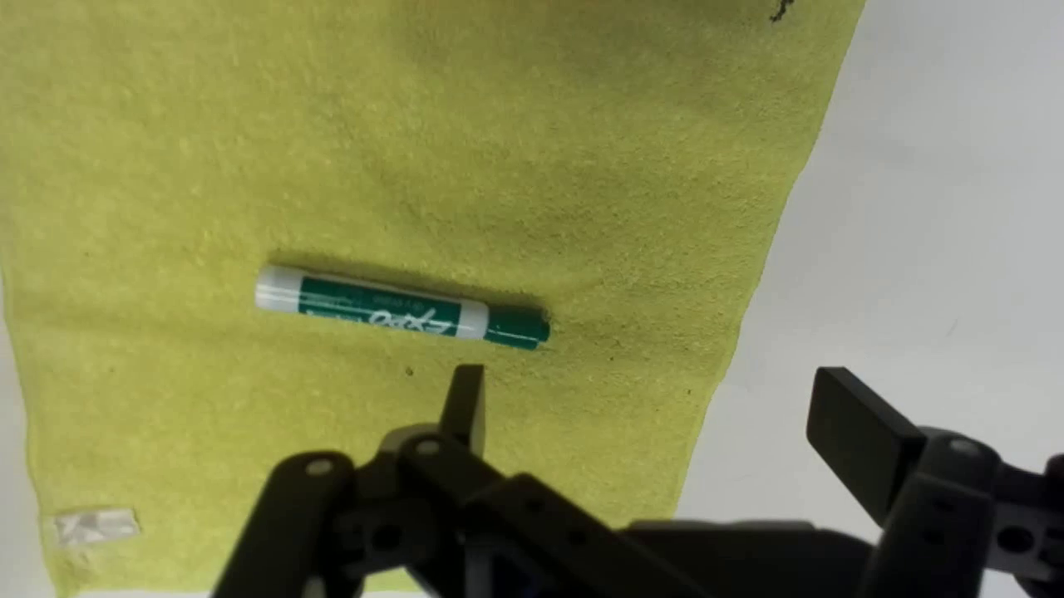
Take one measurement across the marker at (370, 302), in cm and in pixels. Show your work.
Real size: about 12.3 cm
Opposite edges: (256, 285), (549, 329)
Apparent size = sqrt((549 - 256)^2 + (329 - 285)^2) = 296 px
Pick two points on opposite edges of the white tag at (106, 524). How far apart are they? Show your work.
Real size: about 3.6 cm
Opposite edges: (57, 531), (136, 520)
Apparent size = sqrt((136 - 57)^2 + (531 - 520)^2) = 80 px
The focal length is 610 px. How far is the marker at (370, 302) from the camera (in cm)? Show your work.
Distance from the camera = focal length * real size / apparent size = 610 * 12.3 / 296 = 25.3 cm
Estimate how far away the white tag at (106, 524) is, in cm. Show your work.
Distance from the camera = focal length * real size / apparent size = 610 * 3.6 / 80 = 27.4 cm
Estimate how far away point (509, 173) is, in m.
0.247
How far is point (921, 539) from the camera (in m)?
0.085
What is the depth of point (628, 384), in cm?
29.6
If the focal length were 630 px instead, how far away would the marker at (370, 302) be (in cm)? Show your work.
Distance from the camera = focal length * real size / apparent size = 630 * 12.3 / 296 = 26.2 cm
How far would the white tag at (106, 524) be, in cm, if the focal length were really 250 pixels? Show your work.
Distance from the camera = focal length * real size / apparent size = 250 * 3.6 / 80 = 11.2 cm
